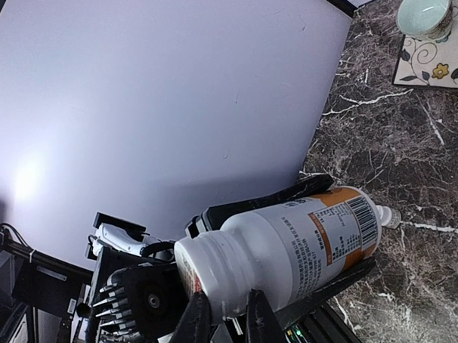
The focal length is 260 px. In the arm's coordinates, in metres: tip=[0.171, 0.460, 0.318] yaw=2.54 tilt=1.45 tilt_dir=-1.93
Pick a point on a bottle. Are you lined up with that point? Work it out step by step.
Bottle: at (282, 249)
Spot straight below the gripper: (228, 301)
Offset right in the image: about 0.022 m
Offset up in the image: about 0.015 m
Image right, in the arm's axes = (cos(yaw), sin(yaw)) = (cos(2.54), sin(2.54)) = (-0.824, 0.566)
Image up, in the arm's axes = (-sin(yaw), cos(yaw)) = (-0.566, -0.824)
Move = offset right * image right + offset up * image up = 0.022 * (-0.824, 0.566) + 0.015 * (-0.566, -0.824) = (-0.027, 0.000) m
New position = tip + move = (0.171, 0.460) + (-0.027, 0.000) = (0.144, 0.460) m
Distance to move = sqrt((-0.027)^2 + 0.000^2) = 0.027 m
Lined up (within 0.02 m)? 0.027 >= 0.02, so no
